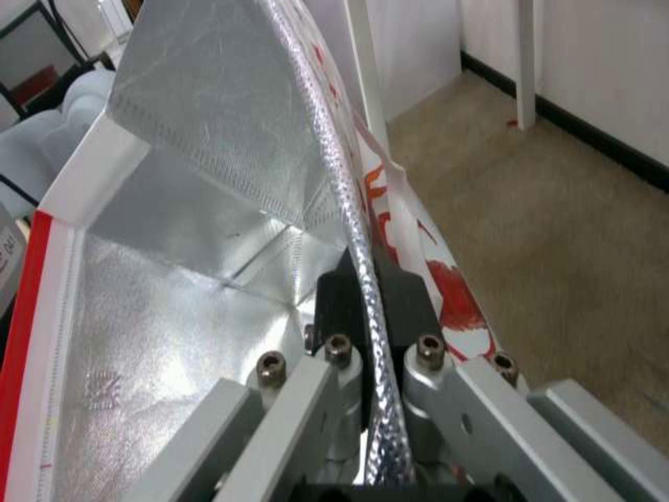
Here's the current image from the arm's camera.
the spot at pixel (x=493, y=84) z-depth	136.3 cm
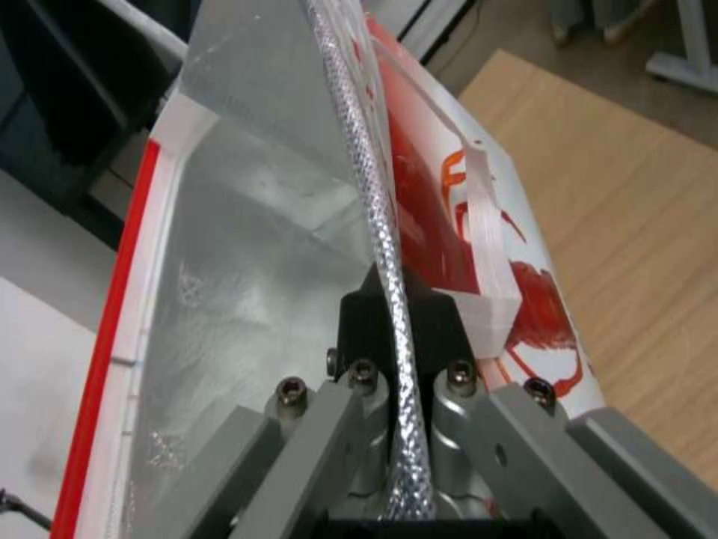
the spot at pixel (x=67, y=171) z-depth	72.0 cm
